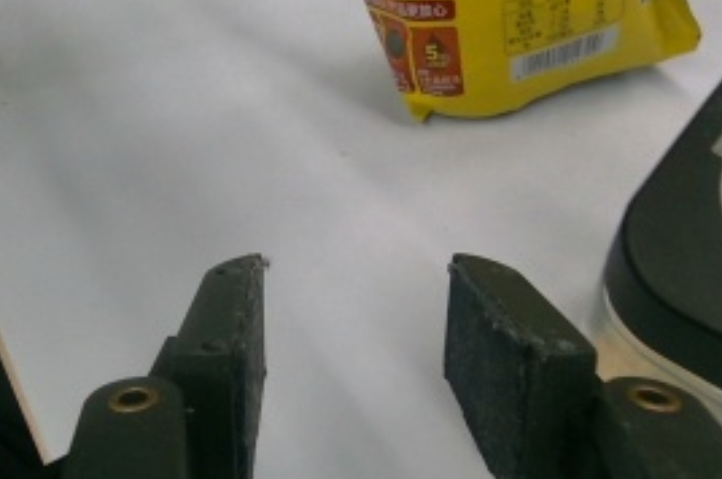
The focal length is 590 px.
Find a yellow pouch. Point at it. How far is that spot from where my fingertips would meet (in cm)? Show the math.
Where the fingertips would meet: at (357, 319), depth ≈ 11.2 cm
Yellow pouch: at (523, 33), depth ≈ 18.4 cm
Forward = object depth - fingertip depth = 18.4 - 11.2 = 7.2 cm
Right of the fingertips ≈ 5.8 cm
Down from the fingertips ≈ -8.5 cm
Distance = sqrt(forward^2 + right^2 + down^2) = sqrt(7.2^2 + 5.8^2 + (-8.5)^2) = 12.6 cm
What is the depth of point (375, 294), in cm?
19.3
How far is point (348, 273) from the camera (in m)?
0.199
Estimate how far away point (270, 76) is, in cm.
25.7
